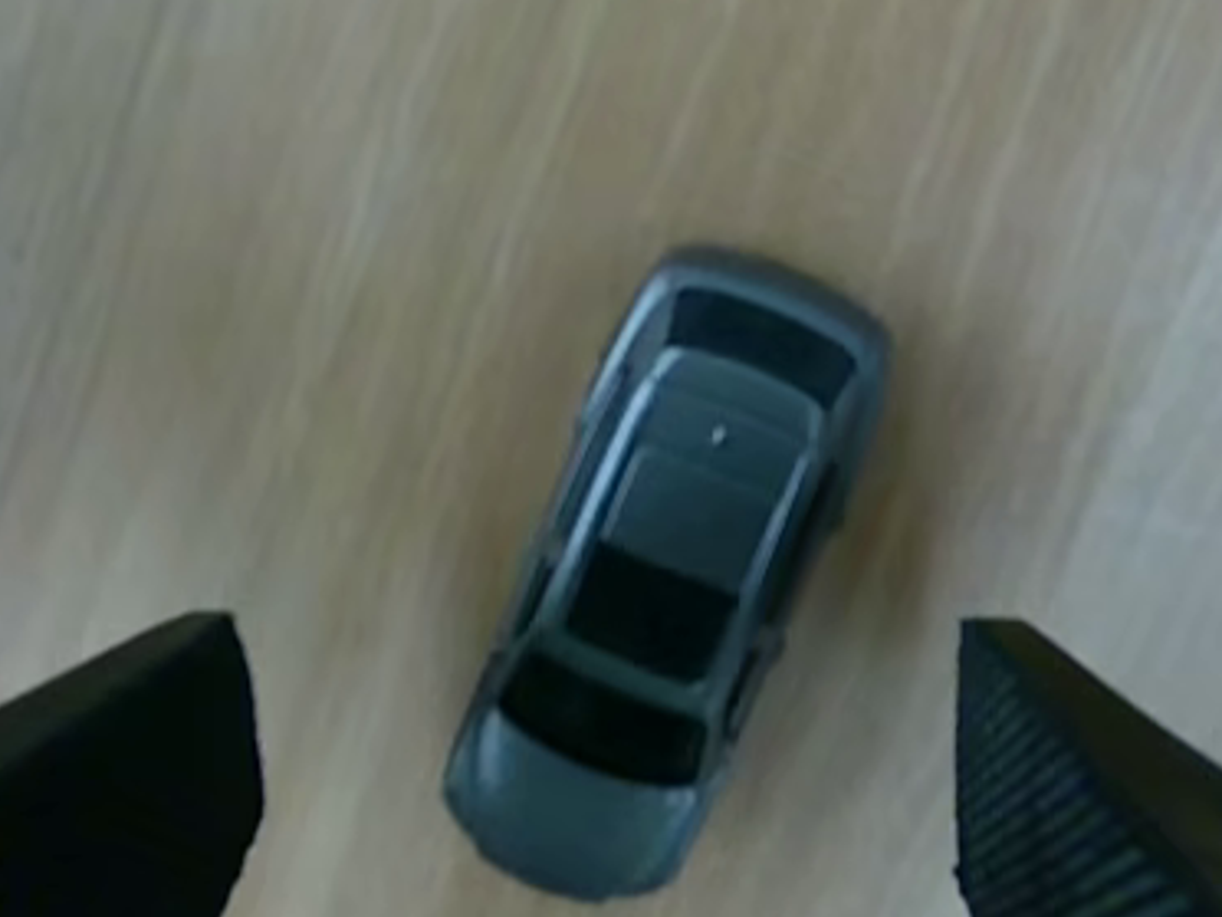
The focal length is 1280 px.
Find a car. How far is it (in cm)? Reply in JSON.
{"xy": [727, 419], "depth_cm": 11.9}
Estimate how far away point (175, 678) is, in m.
0.102
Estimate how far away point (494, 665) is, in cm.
12.7
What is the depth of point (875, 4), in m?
0.129
